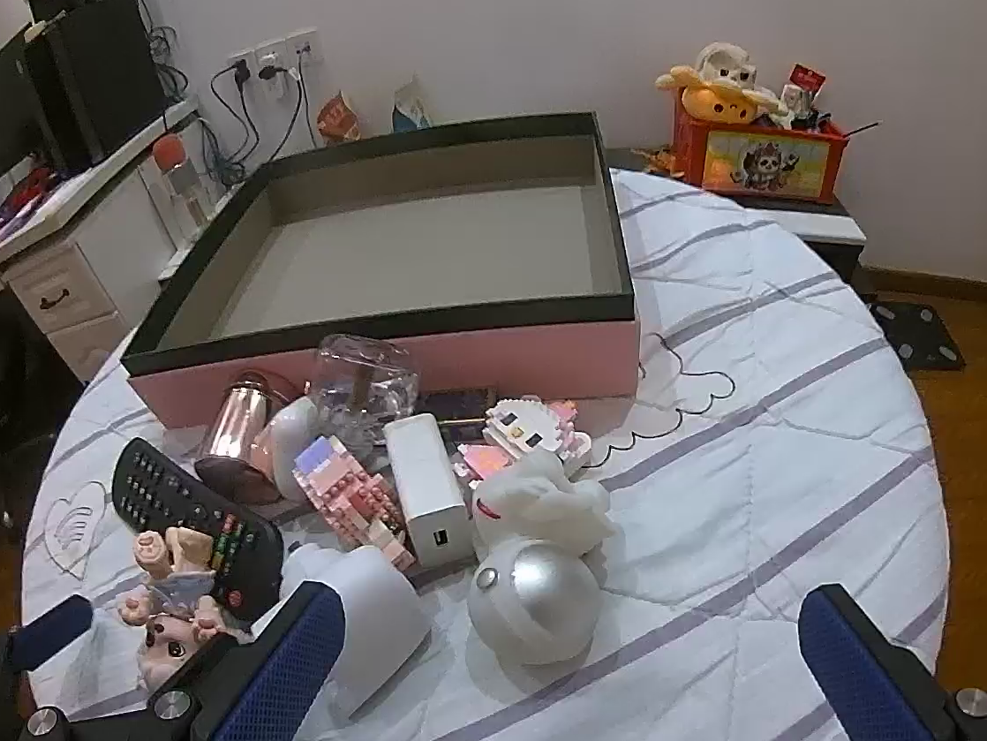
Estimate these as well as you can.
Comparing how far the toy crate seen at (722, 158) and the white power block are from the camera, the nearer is the white power block.
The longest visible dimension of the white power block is 6.1 cm.
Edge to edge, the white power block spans 2.4 cm.
